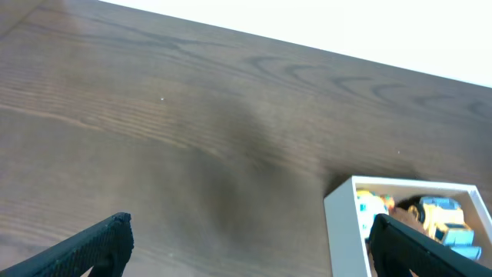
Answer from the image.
Q1. What is the Euclidean distance from the gripper fingertips to the box at pixel <350, 262>?
A: 13.2 centimeters
B: 28.2 centimeters
C: 60.2 centimeters
D: 128.4 centimeters
A1. B

